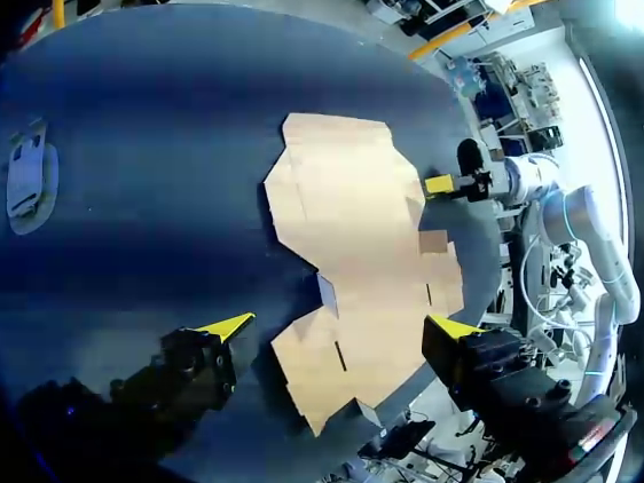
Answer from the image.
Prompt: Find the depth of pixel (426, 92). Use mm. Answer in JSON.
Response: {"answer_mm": 456}

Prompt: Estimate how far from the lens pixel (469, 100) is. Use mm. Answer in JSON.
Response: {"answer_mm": 2972}

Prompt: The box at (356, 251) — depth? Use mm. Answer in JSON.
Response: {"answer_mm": 283}

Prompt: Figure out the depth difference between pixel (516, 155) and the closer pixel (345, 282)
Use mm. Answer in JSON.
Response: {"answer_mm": 2650}

